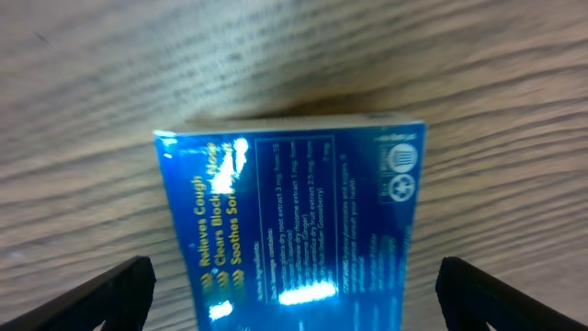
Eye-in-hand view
Q: checking depth order, pixel x=356, y=284 or pixel x=139, y=254 nearer the camera? Return JSON.
A: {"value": "pixel x=356, y=284"}
Q: closer one? pixel x=36, y=268 / pixel x=116, y=274
Return JSON.
A: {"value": "pixel x=116, y=274"}
Q: What's the straight distance from pixel x=36, y=268 over to pixel x=356, y=284, in inches? Return JSON.
A: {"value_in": 5.3}
